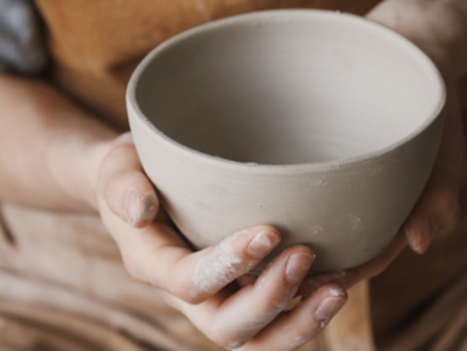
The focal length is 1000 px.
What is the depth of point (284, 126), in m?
0.561
